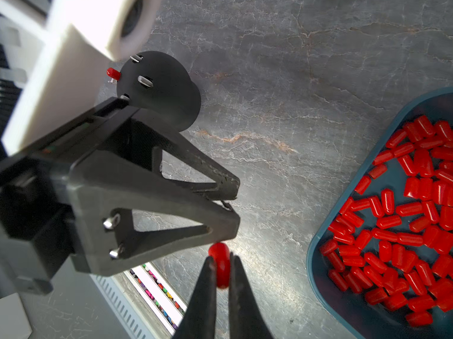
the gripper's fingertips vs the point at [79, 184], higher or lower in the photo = lower
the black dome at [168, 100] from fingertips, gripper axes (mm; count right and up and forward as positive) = (-75, +27, +224)
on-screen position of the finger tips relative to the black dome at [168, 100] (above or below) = below
